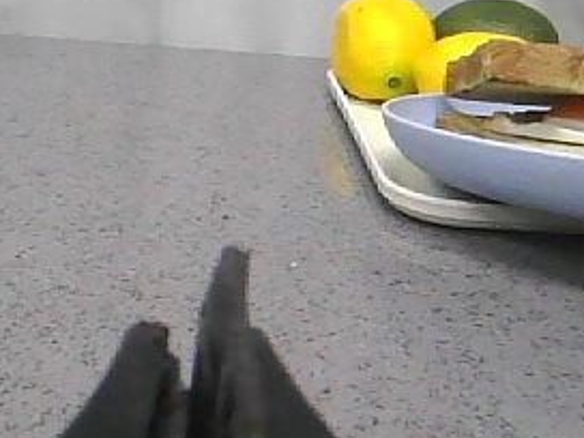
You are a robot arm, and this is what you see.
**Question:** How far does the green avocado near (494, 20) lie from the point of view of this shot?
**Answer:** Approx. 649 mm.

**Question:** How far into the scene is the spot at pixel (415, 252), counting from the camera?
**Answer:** Approx. 448 mm.

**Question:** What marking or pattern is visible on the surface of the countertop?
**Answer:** The countertop is covered with small dark speckles.

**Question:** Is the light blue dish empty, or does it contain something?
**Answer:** It contains food.

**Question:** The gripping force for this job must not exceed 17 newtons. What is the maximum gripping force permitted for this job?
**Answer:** 17 newtons

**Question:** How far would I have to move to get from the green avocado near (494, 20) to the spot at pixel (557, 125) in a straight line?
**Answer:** Approx. 192 mm.

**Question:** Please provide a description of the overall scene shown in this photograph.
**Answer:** The photograph shows a grey surface with dark gripper fingers in the foreground. At the upper right, a pale tray holds yellow fruit and a dark green fruit, and a light blue dish containing a sandwich rests partly over the tray. Much of the remaining surface is clear.

